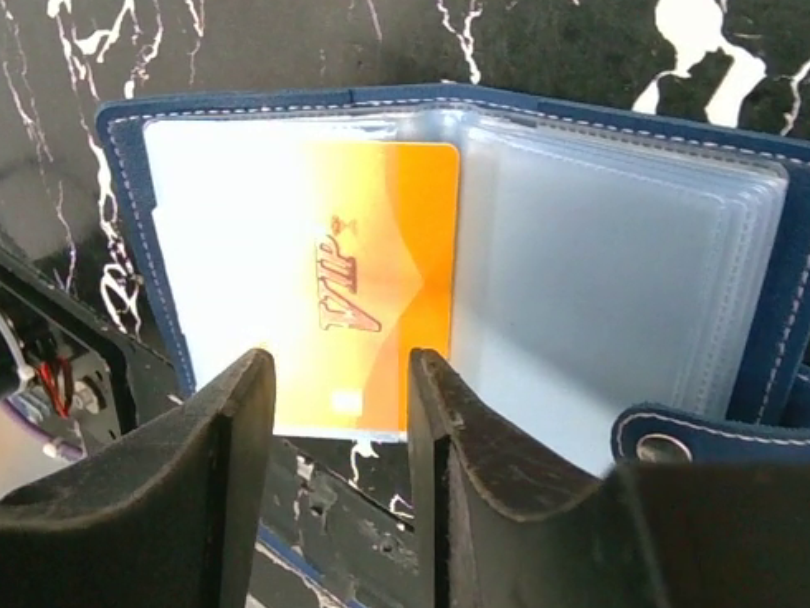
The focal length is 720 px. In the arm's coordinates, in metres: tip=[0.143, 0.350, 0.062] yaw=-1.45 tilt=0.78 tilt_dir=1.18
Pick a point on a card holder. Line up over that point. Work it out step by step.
Card holder: pixel (559, 342)
Going straight down, the gripper lands at: (433, 298)
Gap right in the picture ≈ 0.032 m
Gap up in the picture ≈ -0.001 m
Picture right, in the arm's axes = (cos(yaw), sin(yaw)) = (cos(-1.45), sin(-1.45)) = (0.121, -0.993)
Picture up, in the arm's axes = (-sin(yaw), cos(yaw)) = (0.993, 0.121)
Move = gap right × picture right + gap up × picture up = 0.032 × (0.121, -0.993) + (-0.001) × (0.993, 0.121) = (0.003, -0.032) m
Target = tip + move = (0.143, 0.350) + (0.003, -0.032) = (0.146, 0.318) m
Length of the move = √(0.003² + (-0.032)²) = 0.032 m
Lined up before the move (within 0.02 m)? 0.032 ≥ 0.02, so no
